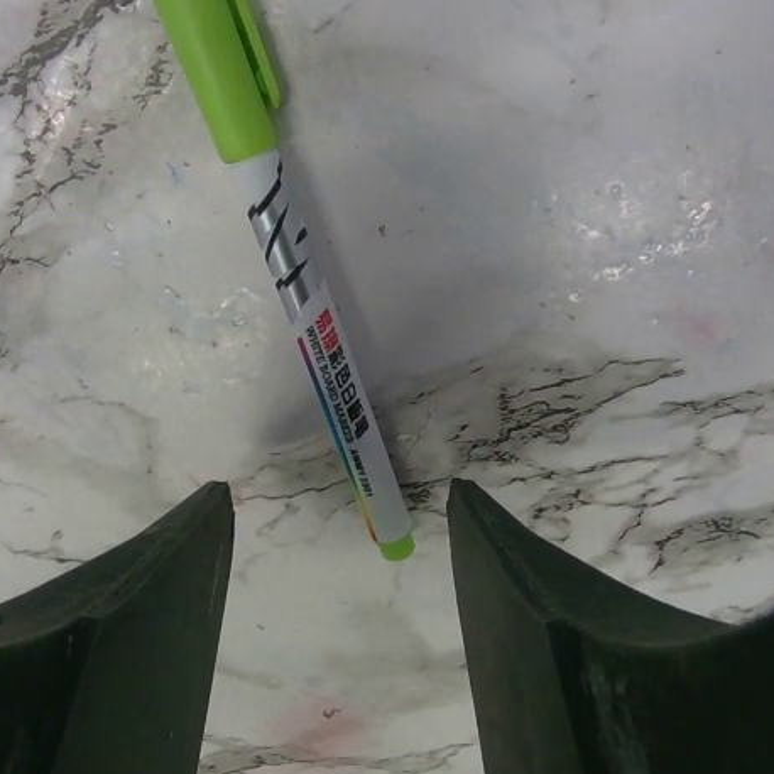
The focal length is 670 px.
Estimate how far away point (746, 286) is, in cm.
13.2
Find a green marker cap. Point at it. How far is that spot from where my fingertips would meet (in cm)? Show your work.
Where the fingertips would meet: pixel (338, 497), depth ≈ 14.9 cm
Green marker cap: pixel (220, 51), depth ≈ 11.3 cm
Ahead = object depth - fingertip depth = 11.3 - 14.9 = -3.6 cm
Right of the fingertips ≈ -1.9 cm
Down from the fingertips ≈ -8.1 cm
Distance = √(ahead² + right² + down²) = √((-3.6)² + (-1.9)² + (-8.1)²) = 9.1 cm
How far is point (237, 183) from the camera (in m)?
0.13
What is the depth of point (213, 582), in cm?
12.6
